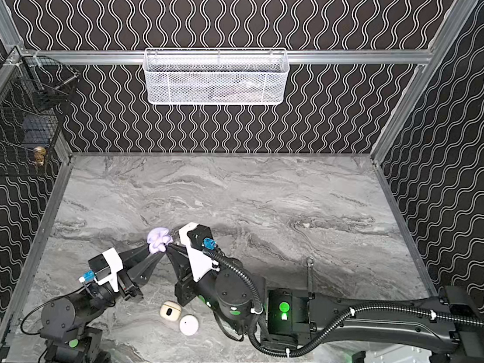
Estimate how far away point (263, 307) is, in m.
0.430
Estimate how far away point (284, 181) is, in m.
1.154
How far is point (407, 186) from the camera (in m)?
1.085
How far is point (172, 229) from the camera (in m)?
1.025
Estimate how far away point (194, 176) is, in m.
1.160
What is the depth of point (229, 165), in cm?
120.4
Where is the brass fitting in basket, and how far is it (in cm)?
(39, 151), 83.3 cm
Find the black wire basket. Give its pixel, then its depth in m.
(20, 133), 0.977 m
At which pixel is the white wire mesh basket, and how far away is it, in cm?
(222, 76), 103.9 cm
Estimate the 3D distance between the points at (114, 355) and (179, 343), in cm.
15.9
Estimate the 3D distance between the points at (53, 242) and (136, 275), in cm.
53.2
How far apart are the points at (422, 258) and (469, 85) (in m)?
0.514
